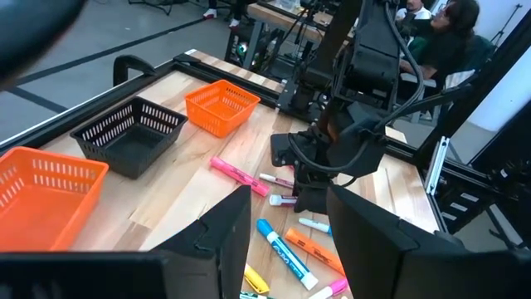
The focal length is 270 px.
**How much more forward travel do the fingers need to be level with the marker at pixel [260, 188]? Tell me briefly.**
12.8 inches.

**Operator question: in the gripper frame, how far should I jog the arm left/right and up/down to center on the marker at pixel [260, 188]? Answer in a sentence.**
It's 0.9 inches left and 6.5 inches down.

